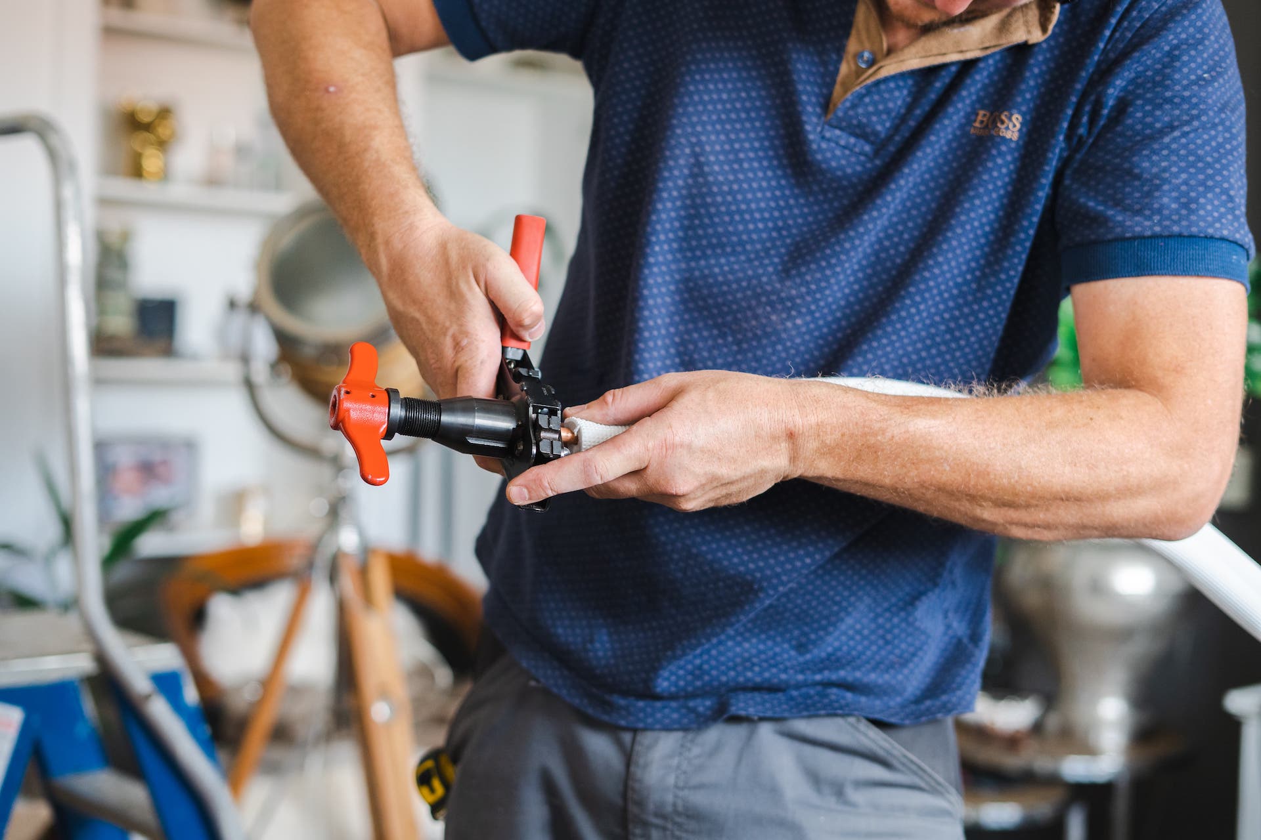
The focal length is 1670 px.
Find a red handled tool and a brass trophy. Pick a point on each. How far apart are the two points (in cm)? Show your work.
Red handled tool: pixel (459, 417), depth: about 107.2 cm
Brass trophy: pixel (148, 138), depth: about 307.9 cm
Difference in the image plane: about 93.8 cm
Depth difference = 307.9 - 107.2 = 200.7 cm
Total distance = sqrt(difference in the image plane^2 + depth difference^2) = sqrt(93.8^2 + 200.7^2) = 221.5 cm
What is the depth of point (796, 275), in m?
1.222
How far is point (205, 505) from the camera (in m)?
3.289
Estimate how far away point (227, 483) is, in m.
3.325
